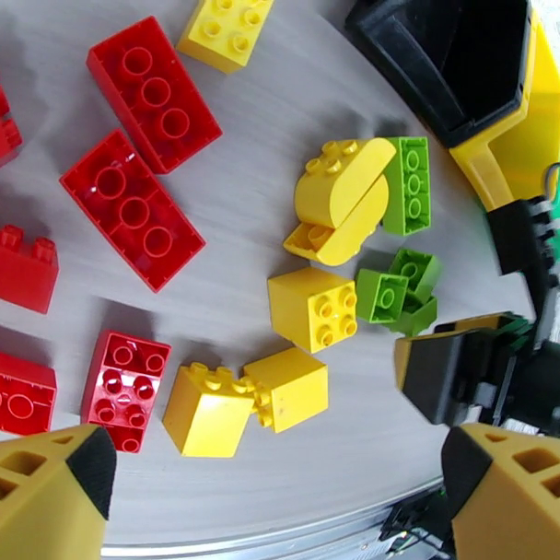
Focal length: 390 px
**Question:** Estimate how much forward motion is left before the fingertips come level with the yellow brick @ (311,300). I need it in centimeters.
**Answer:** About 10cm, forward only.

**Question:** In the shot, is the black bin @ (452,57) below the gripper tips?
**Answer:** No.

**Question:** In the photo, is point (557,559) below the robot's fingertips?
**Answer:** Yes.

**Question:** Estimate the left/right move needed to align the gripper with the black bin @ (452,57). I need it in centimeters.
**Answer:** From here, 16cm to the right.

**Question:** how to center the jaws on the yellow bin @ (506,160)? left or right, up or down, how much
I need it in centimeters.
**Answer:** Move 24cm to the right and 4cm up to align with the yellow bin @ (506,160).

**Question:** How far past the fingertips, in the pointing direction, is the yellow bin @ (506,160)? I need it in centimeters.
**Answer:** 28cm or so.

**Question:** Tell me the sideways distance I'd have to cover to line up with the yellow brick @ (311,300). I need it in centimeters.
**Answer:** Around 2cm to the right.

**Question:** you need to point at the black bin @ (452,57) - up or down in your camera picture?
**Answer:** Should be up.

